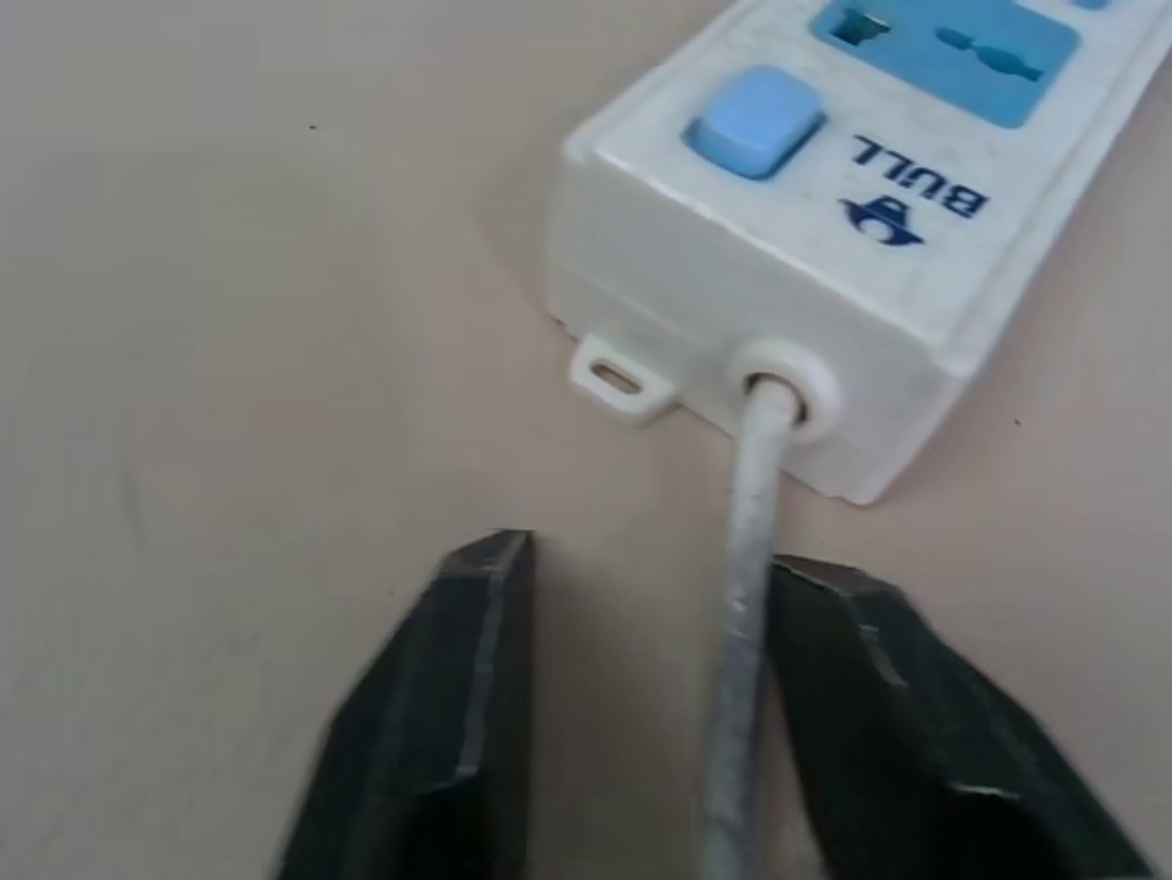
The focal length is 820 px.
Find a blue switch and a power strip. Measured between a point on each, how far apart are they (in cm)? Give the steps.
Blue switch: at (754, 123), depth ~ 10.6 cm
Power strip: at (825, 201), depth ~ 11.2 cm
Gap across the image ~ 1.4 cm
Depth gap = 11.2 - 10.6 = 0.6 cm
Distance = sqrt(gap across the image**2 + depth gap**2) = sqrt(1.4**2 + 0.6**2) = 1.5 cm
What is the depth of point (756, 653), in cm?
9.3
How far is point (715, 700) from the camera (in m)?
0.099
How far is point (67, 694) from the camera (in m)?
0.104
